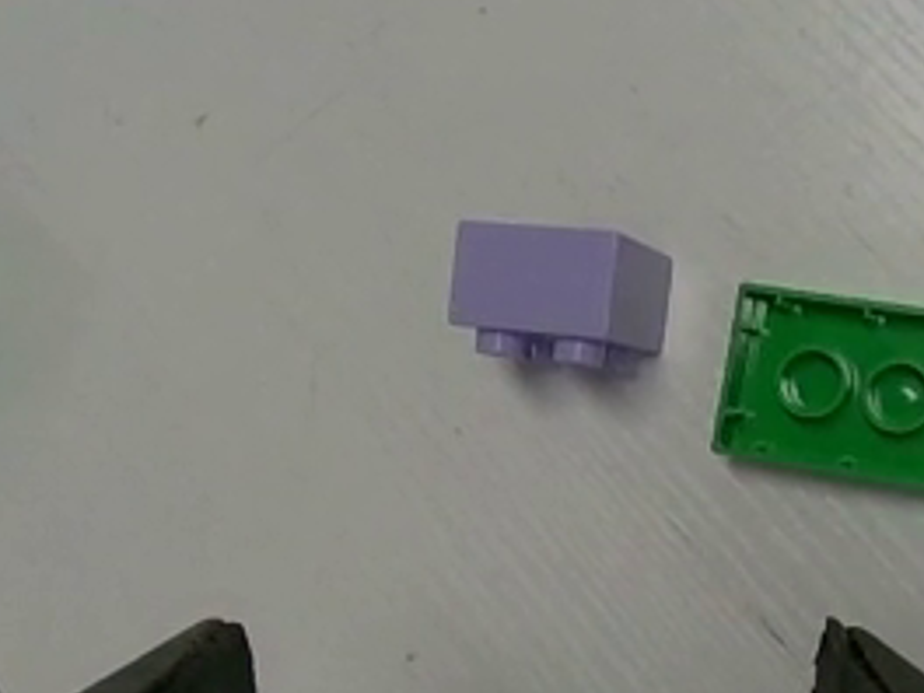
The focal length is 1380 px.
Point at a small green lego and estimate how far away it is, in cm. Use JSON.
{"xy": [880, 393], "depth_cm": 24.7}
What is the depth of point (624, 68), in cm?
27.1
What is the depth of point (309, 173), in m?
0.30
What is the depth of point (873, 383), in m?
0.24
